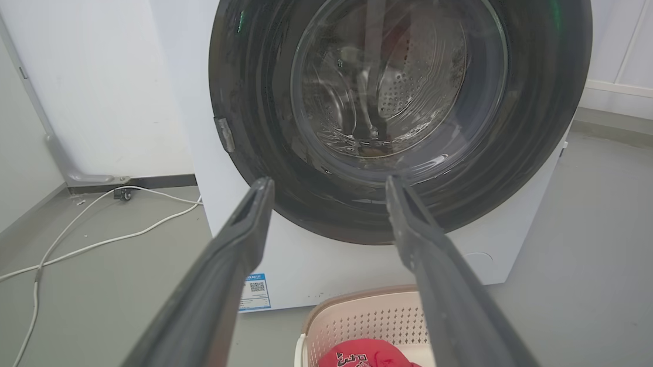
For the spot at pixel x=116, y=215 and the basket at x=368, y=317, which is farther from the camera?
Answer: spot at pixel x=116, y=215
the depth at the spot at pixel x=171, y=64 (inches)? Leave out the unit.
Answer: 14.1
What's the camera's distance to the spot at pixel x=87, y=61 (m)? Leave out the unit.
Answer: 0.889
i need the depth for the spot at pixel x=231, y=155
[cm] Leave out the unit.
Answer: 39.9
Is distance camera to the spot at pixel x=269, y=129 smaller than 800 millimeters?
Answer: Yes
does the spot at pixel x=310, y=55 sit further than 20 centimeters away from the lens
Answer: Yes
